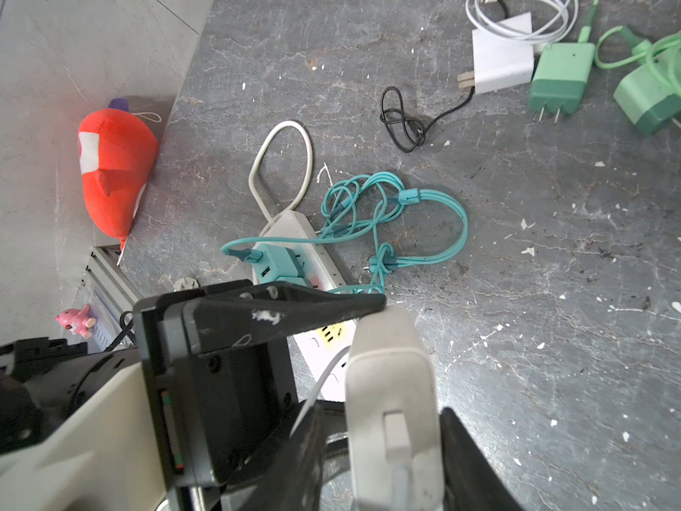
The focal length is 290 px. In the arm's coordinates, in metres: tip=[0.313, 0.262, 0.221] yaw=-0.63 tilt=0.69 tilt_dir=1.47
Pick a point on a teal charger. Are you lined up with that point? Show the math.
Teal charger: at (277, 263)
Spot straight below the gripper: (459, 332)
Offset right in the image ~ -0.174 m
Offset up in the image ~ 0.067 m
Image right, in the arm's axes = (cos(yaw), sin(yaw)) = (cos(-0.63), sin(-0.63)) = (0.808, -0.589)
Image up, in the arm's axes = (-sin(yaw), cos(yaw)) = (0.589, 0.808)
Move = offset right * image right + offset up * image up = -0.174 * (0.808, -0.589) + 0.067 * (0.589, 0.808) = (-0.101, 0.157) m
Goal = tip + move = (0.313, 0.262) + (-0.101, 0.157) = (0.212, 0.419) m
Length of the move = sqrt((-0.101)**2 + 0.157**2) = 0.187 m
Lined up (within 0.02 m)? 0.187 >= 0.02, so no
